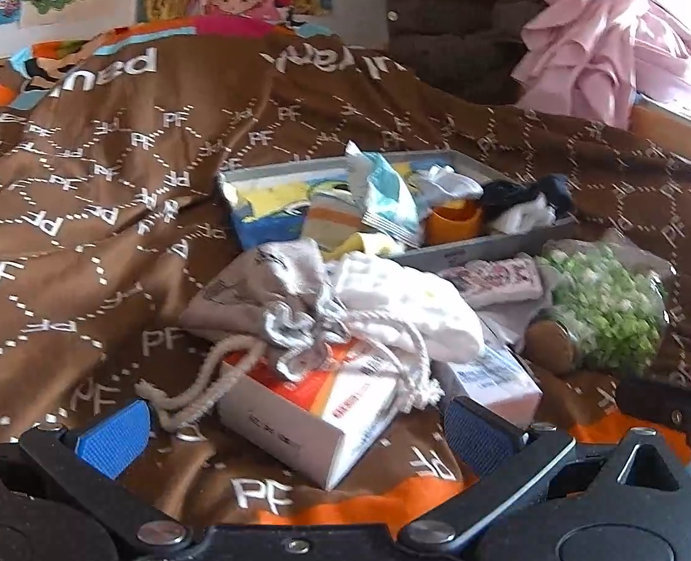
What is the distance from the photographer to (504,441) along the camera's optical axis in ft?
0.33

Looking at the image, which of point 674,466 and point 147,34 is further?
point 147,34

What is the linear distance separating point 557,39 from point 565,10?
61 mm

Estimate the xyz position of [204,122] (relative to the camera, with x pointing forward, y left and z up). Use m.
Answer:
(0.601, 0.195, 0.225)

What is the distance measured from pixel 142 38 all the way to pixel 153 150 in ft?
1.06

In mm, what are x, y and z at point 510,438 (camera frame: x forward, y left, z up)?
(98, -39, -36)

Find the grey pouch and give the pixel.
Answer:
[273,290]

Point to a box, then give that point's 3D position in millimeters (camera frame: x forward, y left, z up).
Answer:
(309,412), at (208, 16, -61)

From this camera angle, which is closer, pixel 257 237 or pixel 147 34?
pixel 257 237

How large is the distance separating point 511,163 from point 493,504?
67.3 centimetres

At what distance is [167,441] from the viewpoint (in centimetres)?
20.5

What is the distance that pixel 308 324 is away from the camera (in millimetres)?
212

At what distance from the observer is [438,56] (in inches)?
34.76

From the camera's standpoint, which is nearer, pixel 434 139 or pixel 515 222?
pixel 515 222

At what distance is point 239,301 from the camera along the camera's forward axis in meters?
0.26

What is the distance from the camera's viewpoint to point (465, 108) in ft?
2.35

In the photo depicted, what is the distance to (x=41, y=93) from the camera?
2.268 ft

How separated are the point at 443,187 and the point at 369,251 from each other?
0.423ft

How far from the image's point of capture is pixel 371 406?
224 mm
